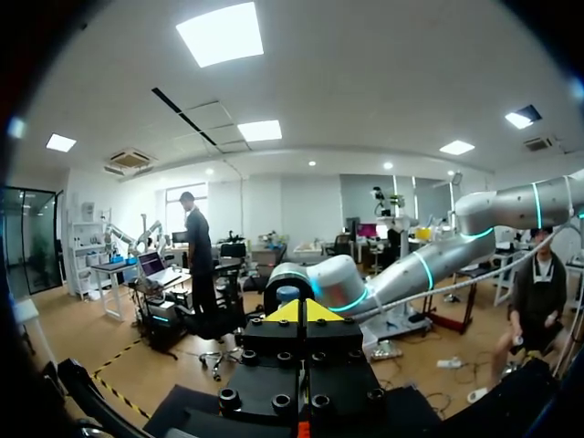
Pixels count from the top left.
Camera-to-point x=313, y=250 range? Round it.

3.3m

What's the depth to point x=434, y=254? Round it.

0.4m

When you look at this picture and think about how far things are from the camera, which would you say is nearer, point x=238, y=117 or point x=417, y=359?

point x=417, y=359

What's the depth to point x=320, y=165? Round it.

4.2m

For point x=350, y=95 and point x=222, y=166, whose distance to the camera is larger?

point x=222, y=166

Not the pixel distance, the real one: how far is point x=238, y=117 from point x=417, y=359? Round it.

3.4m

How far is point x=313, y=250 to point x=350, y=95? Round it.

2.5m

